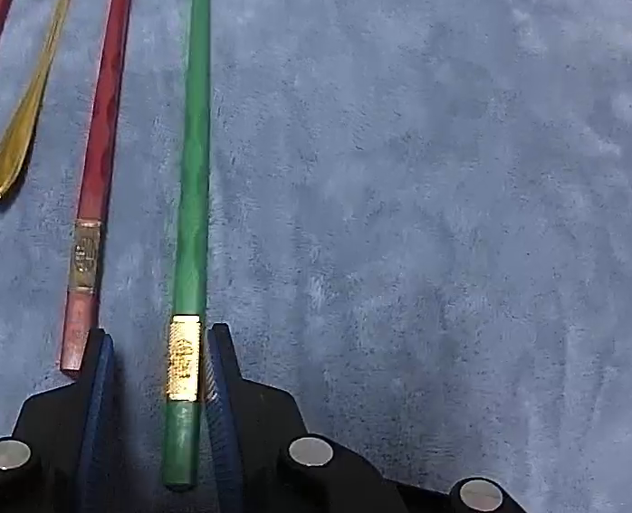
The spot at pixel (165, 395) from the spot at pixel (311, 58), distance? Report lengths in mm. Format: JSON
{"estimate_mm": 108}
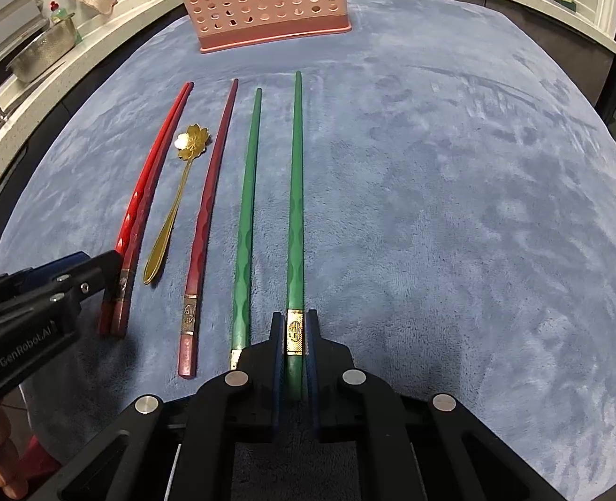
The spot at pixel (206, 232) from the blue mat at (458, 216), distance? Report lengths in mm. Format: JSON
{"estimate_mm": 135}
